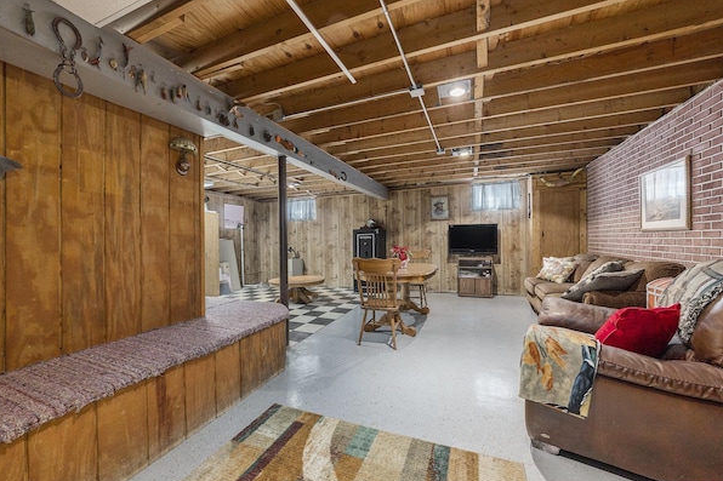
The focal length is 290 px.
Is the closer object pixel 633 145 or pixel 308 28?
pixel 308 28

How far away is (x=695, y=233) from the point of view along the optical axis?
2.41 meters

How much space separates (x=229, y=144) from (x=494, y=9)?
2952 millimetres

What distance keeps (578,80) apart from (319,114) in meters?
2.21

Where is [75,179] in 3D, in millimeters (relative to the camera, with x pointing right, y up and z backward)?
(-1581, 333, -1622)

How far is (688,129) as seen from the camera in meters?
2.47

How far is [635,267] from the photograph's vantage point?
112 inches

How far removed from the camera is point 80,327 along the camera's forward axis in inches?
63.6

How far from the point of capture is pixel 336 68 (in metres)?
2.02

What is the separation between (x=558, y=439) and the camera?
4.60 feet

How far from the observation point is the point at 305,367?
2557mm

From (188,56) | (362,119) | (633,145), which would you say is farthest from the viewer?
(633,145)

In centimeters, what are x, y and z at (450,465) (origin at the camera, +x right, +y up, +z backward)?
(45, -113, -140)

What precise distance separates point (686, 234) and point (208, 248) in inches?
263

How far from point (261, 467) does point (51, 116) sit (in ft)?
6.89

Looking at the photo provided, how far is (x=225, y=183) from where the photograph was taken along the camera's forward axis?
5727 mm

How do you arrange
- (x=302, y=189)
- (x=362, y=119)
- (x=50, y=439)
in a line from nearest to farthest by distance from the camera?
(x=50, y=439) → (x=362, y=119) → (x=302, y=189)

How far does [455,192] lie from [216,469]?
5.81m

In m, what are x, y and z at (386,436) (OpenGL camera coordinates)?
(0.14, -1.13, -1.62)

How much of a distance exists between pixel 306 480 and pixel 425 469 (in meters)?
0.58

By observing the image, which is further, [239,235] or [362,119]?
[239,235]

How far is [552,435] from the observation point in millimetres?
1414

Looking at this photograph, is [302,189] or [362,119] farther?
[302,189]
